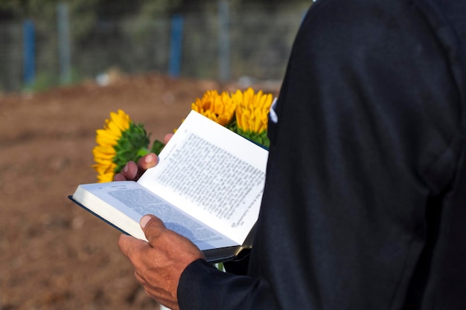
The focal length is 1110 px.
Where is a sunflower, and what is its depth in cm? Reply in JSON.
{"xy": [119, 145], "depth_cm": 157.6}
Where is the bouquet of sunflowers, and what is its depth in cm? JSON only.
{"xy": [210, 105], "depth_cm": 148.4}
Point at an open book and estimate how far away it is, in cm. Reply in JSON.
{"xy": [191, 189], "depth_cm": 133.0}
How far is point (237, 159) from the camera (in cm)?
133.3
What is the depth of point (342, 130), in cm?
102.6
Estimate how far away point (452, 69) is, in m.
1.01
